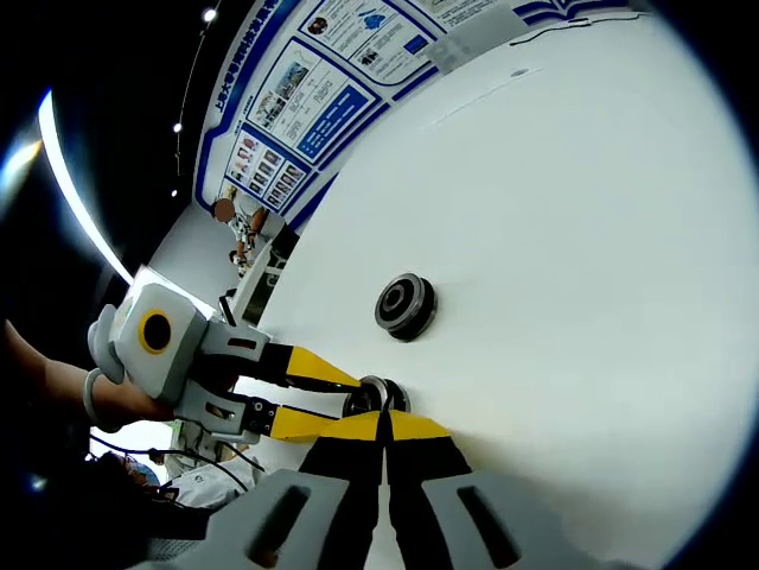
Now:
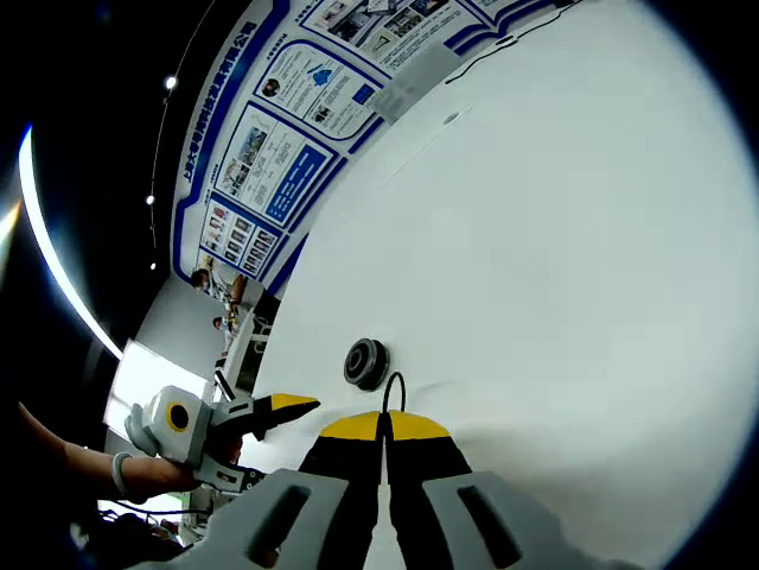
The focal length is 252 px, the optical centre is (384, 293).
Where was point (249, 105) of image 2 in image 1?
[293, 40]
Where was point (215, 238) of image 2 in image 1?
[241, 168]
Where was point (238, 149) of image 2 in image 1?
[276, 82]
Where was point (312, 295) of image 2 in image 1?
[340, 227]
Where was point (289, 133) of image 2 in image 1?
[332, 72]
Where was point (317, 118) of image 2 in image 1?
[363, 60]
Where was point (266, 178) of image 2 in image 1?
[302, 114]
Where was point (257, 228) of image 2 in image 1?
[287, 162]
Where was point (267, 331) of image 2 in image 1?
[282, 265]
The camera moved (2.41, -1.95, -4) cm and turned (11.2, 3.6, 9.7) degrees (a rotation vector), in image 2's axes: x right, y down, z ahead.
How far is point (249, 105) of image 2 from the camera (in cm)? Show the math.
Match in image 1: (293, 40)
Lens distortion: too large to triangulate
Estimated depth ~ 155.6 cm
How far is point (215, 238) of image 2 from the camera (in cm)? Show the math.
Match in image 1: (241, 168)
Lens distortion: too large to triangulate
Estimated depth ~ 283.9 cm
